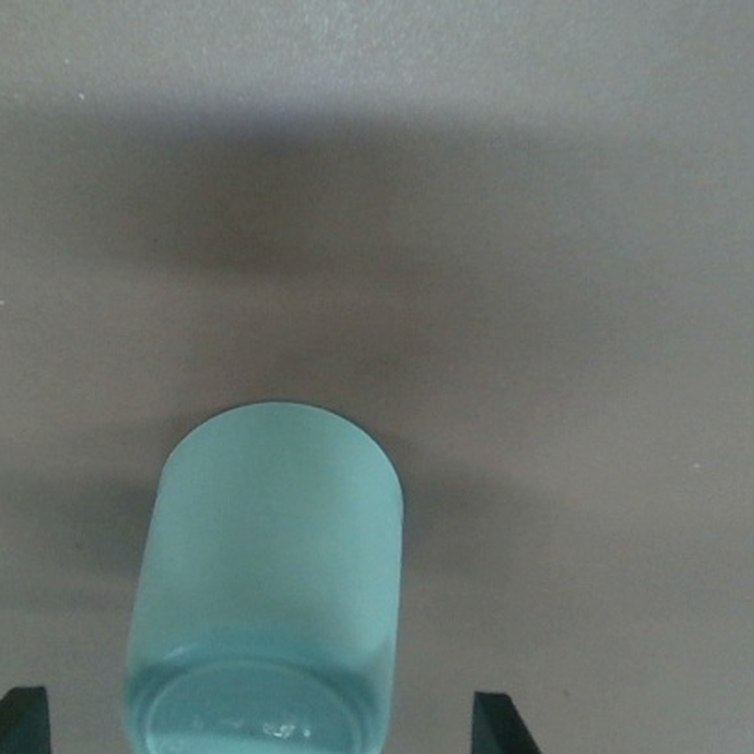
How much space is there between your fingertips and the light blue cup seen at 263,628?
38 mm

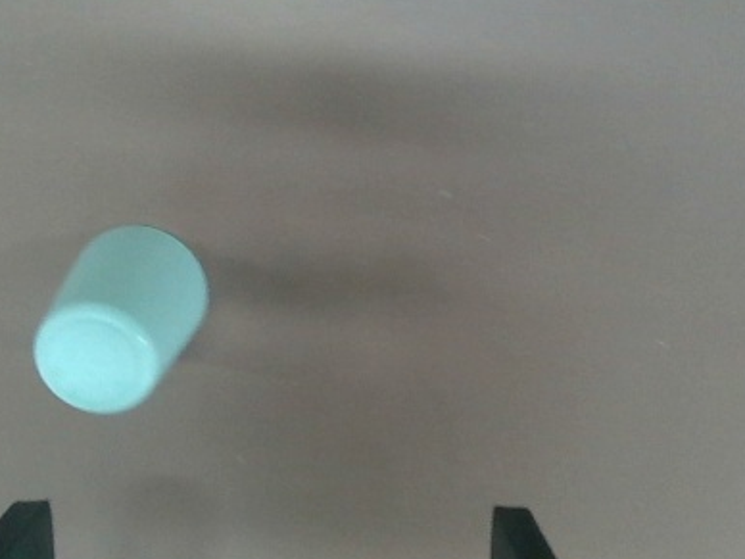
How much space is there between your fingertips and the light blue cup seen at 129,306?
191 mm

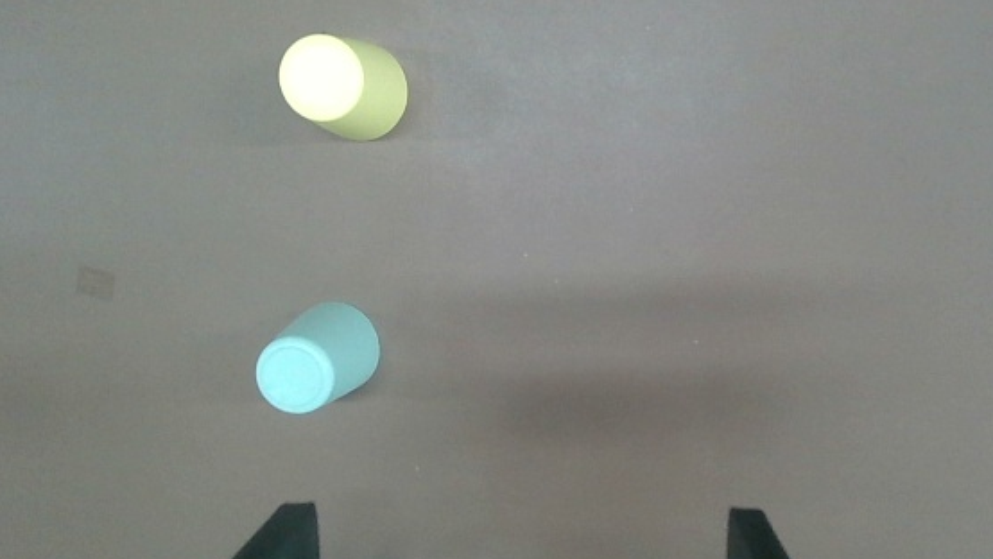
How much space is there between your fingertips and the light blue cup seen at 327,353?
365 mm

